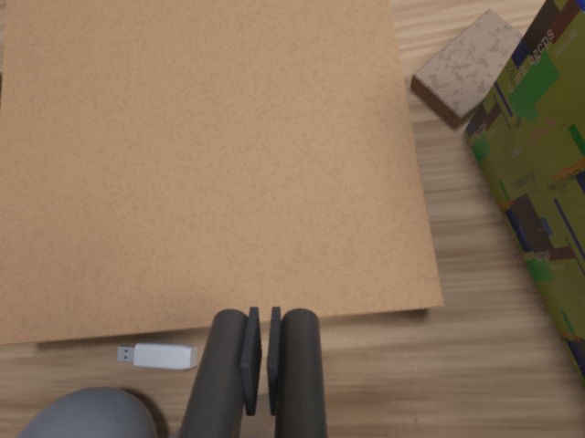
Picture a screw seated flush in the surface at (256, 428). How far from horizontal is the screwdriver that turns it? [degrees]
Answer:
Approximately 0°
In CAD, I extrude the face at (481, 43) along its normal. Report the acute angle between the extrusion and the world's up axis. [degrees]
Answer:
Approximately 0°
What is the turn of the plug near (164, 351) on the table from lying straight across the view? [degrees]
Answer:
Approximately 1°
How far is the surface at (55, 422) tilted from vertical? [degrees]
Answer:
Approximately 40°
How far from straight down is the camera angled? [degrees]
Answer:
Approximately 15°
